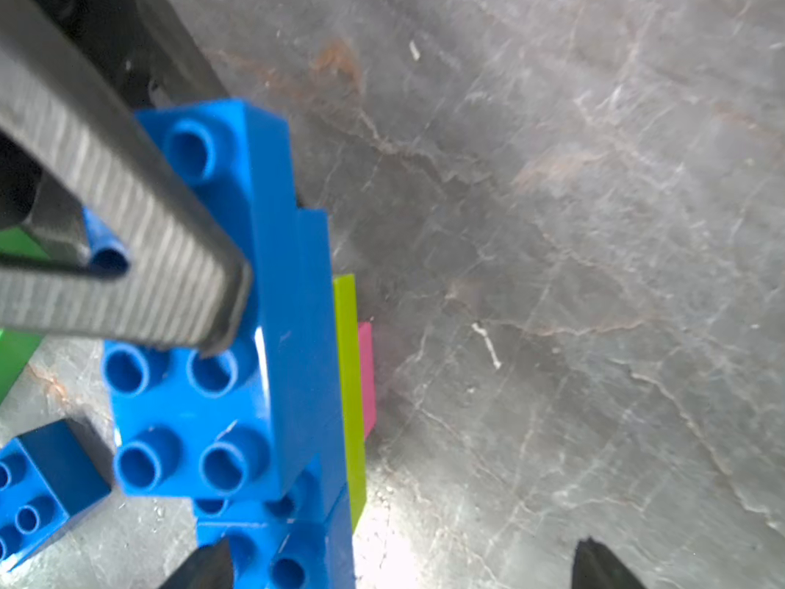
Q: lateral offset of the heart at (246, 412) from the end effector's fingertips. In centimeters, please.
It comes to 2.8 cm left.
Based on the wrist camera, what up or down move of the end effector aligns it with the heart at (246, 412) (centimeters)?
The heart at (246, 412) is 3.2 cm up.
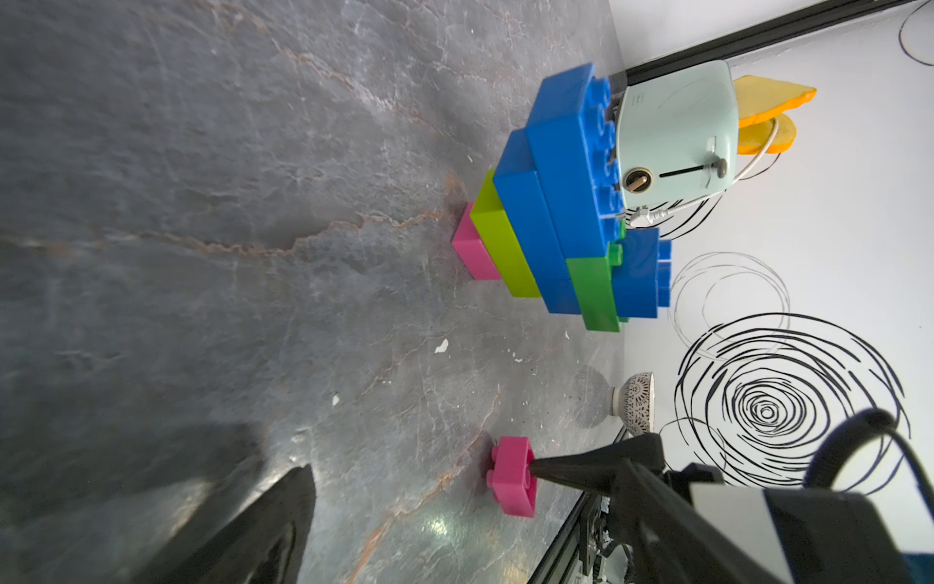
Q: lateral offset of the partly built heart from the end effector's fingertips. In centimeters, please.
It comes to 4.2 cm right.
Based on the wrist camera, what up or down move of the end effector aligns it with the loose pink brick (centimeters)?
The loose pink brick is 9.4 cm down.
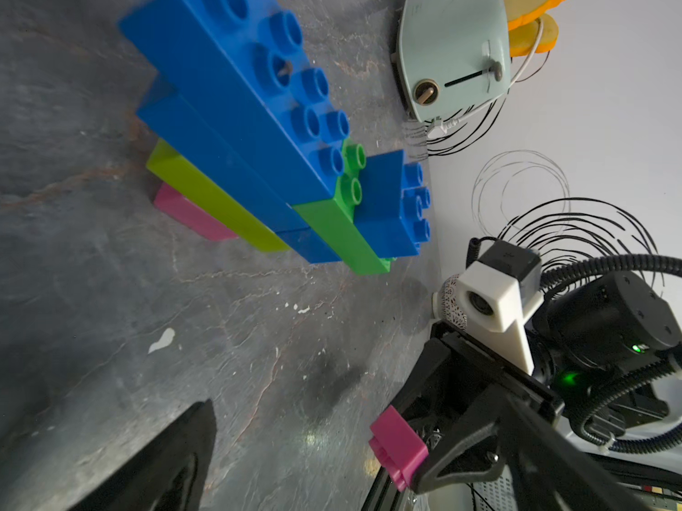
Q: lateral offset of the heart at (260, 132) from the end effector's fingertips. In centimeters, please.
It comes to 2.6 cm left.
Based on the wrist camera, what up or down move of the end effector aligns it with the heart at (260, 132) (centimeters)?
The heart at (260, 132) is 7.5 cm up.
